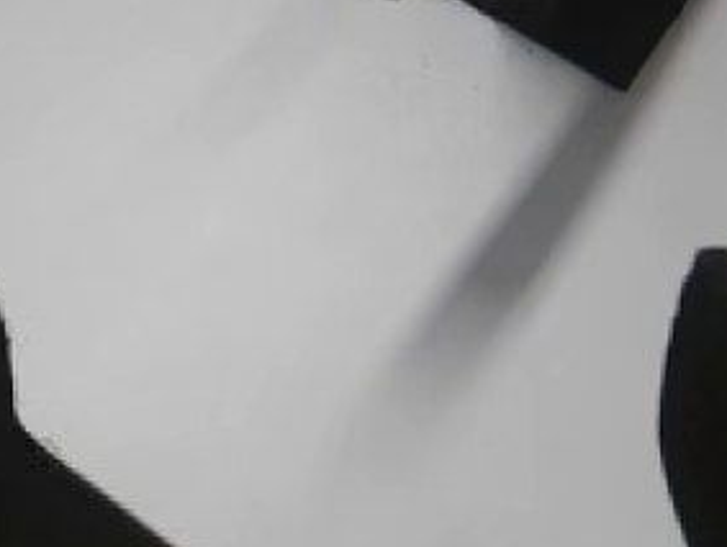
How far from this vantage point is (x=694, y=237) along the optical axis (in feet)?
1.221

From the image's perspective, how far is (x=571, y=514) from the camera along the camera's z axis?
343mm

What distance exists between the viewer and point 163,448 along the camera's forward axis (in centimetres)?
34.3

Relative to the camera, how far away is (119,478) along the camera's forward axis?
33.9 cm

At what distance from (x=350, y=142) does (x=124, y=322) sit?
0.085m

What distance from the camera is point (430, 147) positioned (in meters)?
0.378

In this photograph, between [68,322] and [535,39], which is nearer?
[68,322]

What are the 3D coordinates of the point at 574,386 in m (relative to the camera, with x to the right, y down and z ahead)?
(0.058, 0.031, 0.355)

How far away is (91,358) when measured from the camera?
1.148 ft

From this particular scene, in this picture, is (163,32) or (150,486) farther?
(163,32)

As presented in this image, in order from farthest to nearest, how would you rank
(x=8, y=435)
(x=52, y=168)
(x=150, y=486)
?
(x=52, y=168) > (x=150, y=486) > (x=8, y=435)

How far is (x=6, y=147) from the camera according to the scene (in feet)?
1.216

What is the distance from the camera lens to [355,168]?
0.374 metres

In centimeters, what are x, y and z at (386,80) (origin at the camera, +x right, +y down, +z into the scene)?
(0.7, -5.9, 38.6)

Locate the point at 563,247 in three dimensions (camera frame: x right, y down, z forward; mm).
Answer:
(58, -8, 369)

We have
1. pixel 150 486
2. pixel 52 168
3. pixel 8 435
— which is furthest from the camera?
pixel 52 168

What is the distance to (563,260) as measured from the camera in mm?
367

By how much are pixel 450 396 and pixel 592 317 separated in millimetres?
47

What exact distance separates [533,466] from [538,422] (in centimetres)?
1.2

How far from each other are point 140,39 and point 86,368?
0.343 feet

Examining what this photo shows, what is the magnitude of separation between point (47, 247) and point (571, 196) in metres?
0.153

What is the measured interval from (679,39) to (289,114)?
0.127 meters
